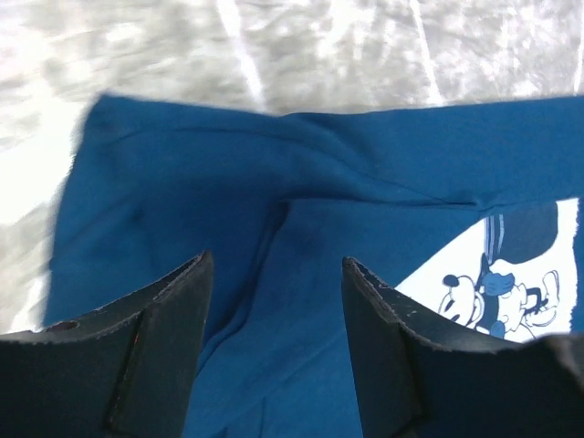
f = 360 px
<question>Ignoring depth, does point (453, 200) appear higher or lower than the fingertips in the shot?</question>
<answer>higher</answer>
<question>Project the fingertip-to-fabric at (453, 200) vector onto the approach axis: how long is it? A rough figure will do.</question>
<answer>about 3 inches</answer>
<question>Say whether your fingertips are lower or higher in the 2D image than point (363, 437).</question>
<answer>higher</answer>
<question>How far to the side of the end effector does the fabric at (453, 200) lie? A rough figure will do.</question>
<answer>right: 4 inches</answer>
